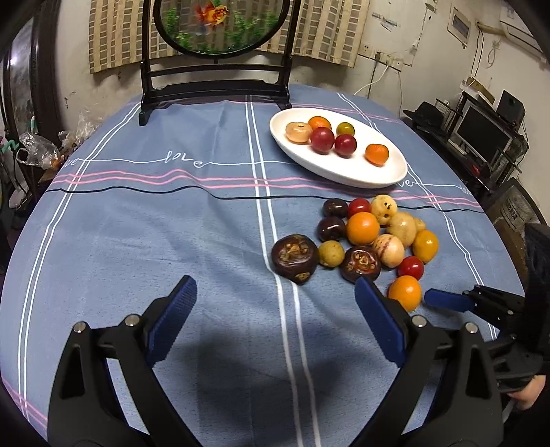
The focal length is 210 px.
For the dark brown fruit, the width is 4 cm.
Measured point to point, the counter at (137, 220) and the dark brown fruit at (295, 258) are 18 cm apart.
